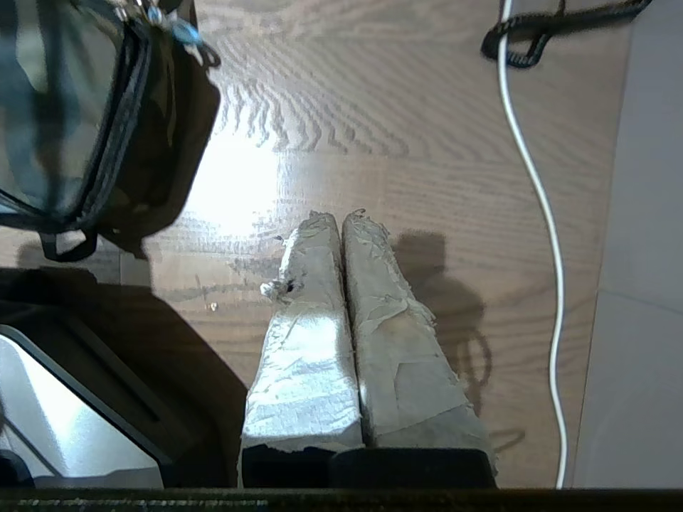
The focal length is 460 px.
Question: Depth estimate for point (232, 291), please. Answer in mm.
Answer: Looks like 562 millimetres.

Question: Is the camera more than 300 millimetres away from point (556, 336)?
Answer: yep

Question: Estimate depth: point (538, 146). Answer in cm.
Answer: Somewhere near 56.5 centimetres.

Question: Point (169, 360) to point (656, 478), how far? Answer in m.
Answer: Around 0.550 metres, point to point.

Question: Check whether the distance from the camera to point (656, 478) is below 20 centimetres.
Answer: nope

